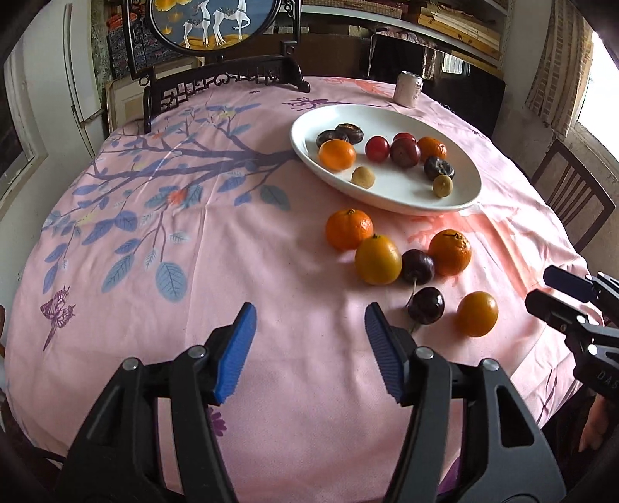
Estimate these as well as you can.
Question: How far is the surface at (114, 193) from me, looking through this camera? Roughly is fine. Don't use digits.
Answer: twenty-four centimetres

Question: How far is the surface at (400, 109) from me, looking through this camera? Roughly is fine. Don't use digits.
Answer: forty-five centimetres

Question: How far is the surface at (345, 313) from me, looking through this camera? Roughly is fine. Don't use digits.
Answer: sixteen centimetres

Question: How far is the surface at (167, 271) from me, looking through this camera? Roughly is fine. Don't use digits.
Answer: seventeen centimetres

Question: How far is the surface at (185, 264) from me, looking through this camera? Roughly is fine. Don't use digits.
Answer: eighteen centimetres

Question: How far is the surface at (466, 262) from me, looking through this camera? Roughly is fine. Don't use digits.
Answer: seventeen centimetres

